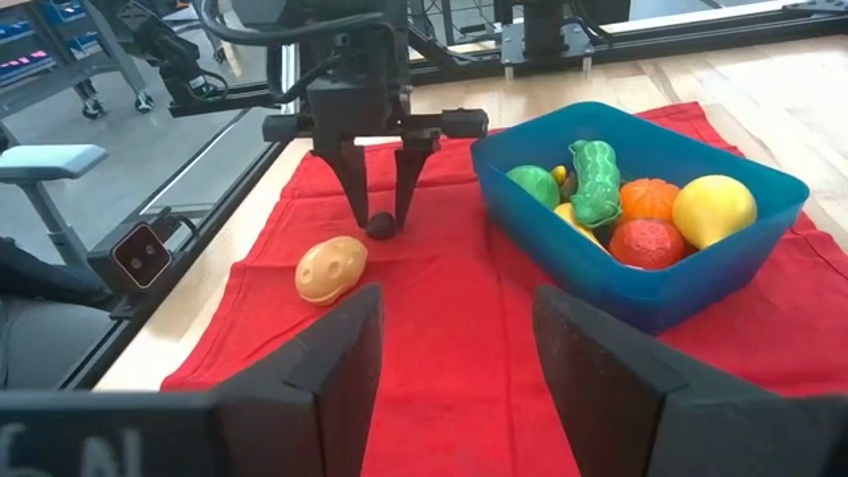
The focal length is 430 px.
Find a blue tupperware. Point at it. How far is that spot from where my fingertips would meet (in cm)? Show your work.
Where the fingertips would meet: pixel (463, 310), depth ≈ 10.9 cm
Blue tupperware: pixel (652, 298), depth ≈ 22.5 cm
Ahead = object depth - fingertip depth = 22.5 - 10.9 = 11.6 cm
Right of the fingertips ≈ 11.2 cm
Down from the fingertips ≈ 1.4 cm
Total distance = sqrt(ahead^2 + right^2 + down^2) = sqrt(11.6^2 + 11.2^2 + 1.4^2) = 16.2 cm
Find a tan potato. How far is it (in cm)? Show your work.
Position in the image: (331, 265)
Edge pixels: (302, 297), (358, 240)
Size in the image = sqrt((358 - 302)^2 + (297 - 240)^2) = 80 px
Actual size ≈ 5.9 cm
Distance = focal length * actual size / size in the image = 430 * 5.9 / 80 = 31.7 cm
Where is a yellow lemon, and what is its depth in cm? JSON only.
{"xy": [713, 211], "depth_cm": 25.2}
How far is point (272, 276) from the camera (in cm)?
36.0
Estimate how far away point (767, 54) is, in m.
0.54
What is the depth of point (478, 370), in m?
0.26
